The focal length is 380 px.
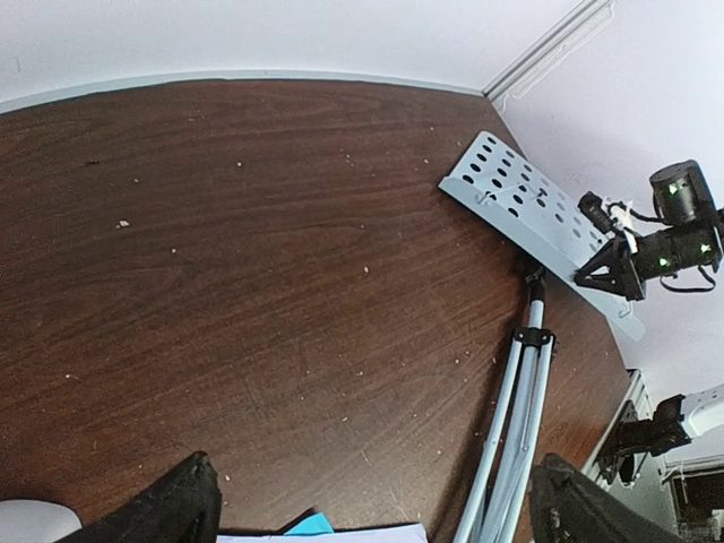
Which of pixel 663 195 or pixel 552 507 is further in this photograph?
pixel 663 195

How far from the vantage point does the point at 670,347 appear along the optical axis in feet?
2.12

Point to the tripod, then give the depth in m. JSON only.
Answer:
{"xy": [515, 408], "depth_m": 0.430}

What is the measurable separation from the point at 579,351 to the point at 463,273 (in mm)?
291

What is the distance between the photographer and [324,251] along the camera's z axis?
0.39m

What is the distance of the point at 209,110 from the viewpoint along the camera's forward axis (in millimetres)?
380

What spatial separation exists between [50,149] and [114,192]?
93mm

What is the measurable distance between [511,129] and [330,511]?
83.7 cm

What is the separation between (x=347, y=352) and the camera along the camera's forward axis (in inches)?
14.43

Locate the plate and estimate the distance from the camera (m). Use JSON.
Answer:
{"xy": [515, 204], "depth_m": 0.533}

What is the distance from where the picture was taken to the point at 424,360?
411 mm

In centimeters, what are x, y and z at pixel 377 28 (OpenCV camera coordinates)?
(0.8, -37.2, 47.4)

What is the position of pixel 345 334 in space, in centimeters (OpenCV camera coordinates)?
(-2.6, 5.0, 37.2)

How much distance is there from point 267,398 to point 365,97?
17.48 inches

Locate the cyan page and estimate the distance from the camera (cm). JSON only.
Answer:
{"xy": [308, 524], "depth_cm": 27.9}

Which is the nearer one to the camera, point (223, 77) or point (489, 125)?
point (223, 77)

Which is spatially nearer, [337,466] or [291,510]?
[291,510]

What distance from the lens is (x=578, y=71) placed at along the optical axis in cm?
63.4

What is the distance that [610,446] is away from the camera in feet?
1.78

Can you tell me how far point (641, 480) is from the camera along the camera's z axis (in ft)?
1.90
